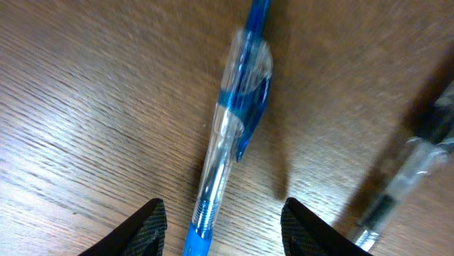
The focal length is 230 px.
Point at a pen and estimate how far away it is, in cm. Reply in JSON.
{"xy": [246, 77], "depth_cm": 7.5}
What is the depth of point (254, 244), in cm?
11.3
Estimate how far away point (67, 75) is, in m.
0.084
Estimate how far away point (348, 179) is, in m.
0.094
